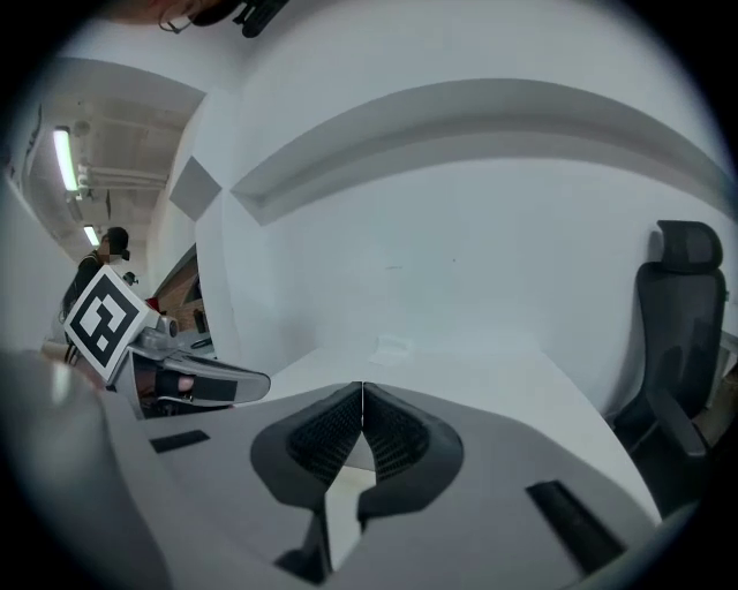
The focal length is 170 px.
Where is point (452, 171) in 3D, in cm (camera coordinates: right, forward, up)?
(23.7, 40.7, 35.2)

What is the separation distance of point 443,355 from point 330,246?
1.700 feet

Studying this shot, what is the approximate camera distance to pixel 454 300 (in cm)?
46.3

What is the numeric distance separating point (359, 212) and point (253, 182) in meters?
0.48

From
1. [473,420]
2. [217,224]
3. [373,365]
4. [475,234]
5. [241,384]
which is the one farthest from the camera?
[217,224]

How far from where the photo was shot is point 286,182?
24.97 inches

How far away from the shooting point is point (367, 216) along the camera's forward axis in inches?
20.74

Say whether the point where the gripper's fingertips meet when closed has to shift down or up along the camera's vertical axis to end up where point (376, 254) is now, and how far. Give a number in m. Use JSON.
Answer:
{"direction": "up", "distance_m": 0.179}

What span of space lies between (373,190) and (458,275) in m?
0.37

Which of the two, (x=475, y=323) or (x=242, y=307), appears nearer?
(x=475, y=323)

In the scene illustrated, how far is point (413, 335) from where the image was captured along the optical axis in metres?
0.53

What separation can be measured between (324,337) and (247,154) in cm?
79.6

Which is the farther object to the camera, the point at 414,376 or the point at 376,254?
the point at 376,254

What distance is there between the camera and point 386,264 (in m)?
0.53

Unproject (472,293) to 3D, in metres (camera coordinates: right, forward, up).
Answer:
(0.285, 0.441, 0.003)

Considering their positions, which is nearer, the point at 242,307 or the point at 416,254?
the point at 416,254

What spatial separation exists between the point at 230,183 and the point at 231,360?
2.635 ft

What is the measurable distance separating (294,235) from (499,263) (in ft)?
2.35

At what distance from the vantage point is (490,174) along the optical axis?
36.7 centimetres

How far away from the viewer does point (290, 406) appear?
72 mm

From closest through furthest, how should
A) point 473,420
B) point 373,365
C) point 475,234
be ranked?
point 473,420
point 475,234
point 373,365

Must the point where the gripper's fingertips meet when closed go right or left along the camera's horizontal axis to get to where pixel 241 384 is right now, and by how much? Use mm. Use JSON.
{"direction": "left", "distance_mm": 111}

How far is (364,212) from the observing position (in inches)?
20.76

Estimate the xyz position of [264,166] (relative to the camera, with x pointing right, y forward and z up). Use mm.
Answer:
(-377, 490, 463)

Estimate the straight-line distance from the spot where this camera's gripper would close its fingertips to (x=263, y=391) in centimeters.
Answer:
12.1

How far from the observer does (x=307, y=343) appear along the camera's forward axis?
2.348 ft

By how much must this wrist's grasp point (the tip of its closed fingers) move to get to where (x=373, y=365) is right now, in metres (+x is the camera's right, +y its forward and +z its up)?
(0.019, 0.397, -0.163)
